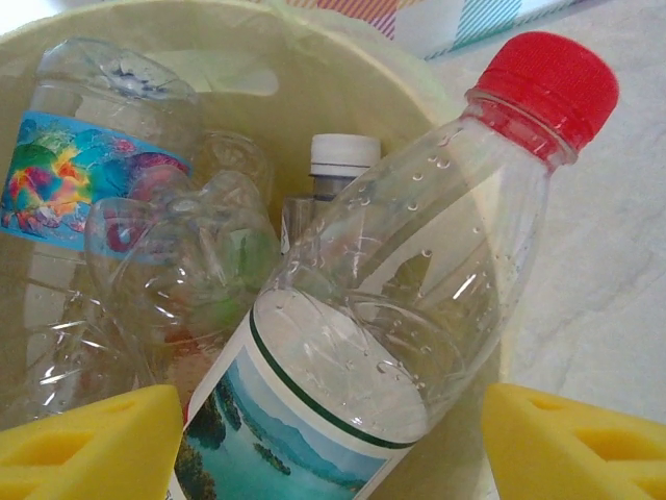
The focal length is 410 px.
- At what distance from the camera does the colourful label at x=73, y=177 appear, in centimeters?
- 15.0cm
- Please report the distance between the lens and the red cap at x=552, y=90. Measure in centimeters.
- 9.4cm
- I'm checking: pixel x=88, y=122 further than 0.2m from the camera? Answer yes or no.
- no
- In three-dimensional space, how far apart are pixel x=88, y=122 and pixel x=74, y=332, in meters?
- 0.082m
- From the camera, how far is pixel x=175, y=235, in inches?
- 6.5in
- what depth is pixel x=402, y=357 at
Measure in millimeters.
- 110mm
